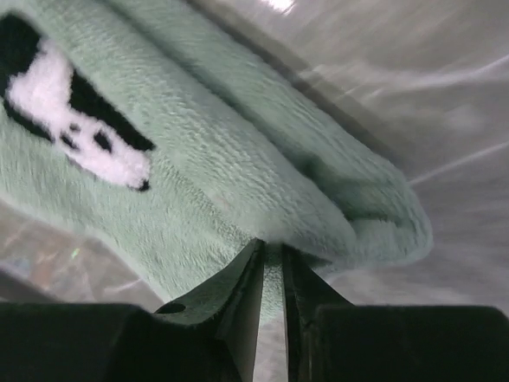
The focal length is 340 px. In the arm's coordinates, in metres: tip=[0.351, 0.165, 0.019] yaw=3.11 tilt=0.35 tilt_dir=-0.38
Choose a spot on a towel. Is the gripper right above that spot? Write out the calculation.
Towel: pixel (154, 140)
Going straight down, the gripper lands at: (271, 246)
Error right in the image ≈ -0.045 m
Error up in the image ≈ 0.046 m
Image right, in the arm's axes = (cos(yaw), sin(yaw)) = (cos(3.11), sin(3.11)) = (-1.000, 0.032)
Image up, in the arm's axes = (-sin(yaw), cos(yaw)) = (-0.032, -1.000)
Move = error right × image right + error up × image up = -0.045 × (-1.000, 0.032) + 0.046 × (-0.032, -1.000) = (0.044, -0.047) m
Goal = tip + move = (0.351, 0.165) + (0.044, -0.047) = (0.395, 0.118) m
Length of the move = √(0.044² + (-0.047)²) = 0.064 m
Lined up (within 0.02 m)? 0.064 ≥ 0.02, so no
